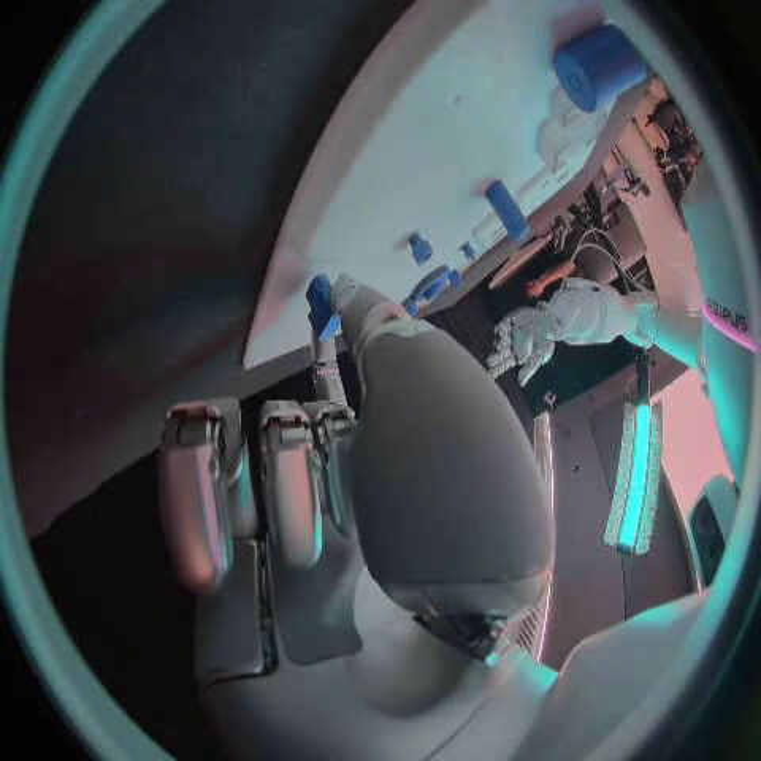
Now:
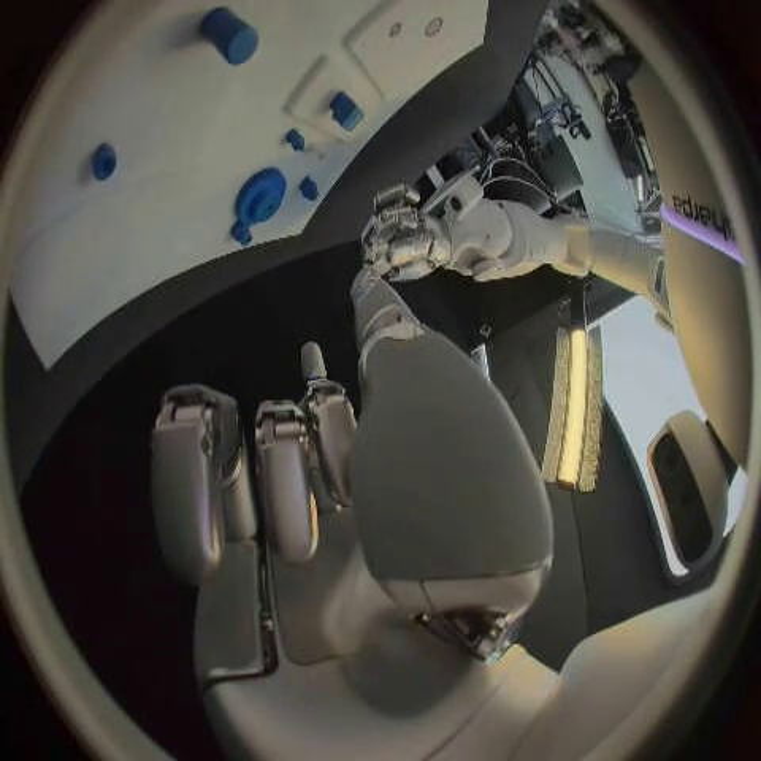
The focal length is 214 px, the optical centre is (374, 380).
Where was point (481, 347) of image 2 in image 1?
[543, 415]
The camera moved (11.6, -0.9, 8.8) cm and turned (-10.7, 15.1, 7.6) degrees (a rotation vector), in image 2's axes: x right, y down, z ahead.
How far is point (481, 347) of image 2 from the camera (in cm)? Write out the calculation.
Match in image 1: (543, 415)
Lens distortion: too large to triangulate
Depth: about 234.8 cm
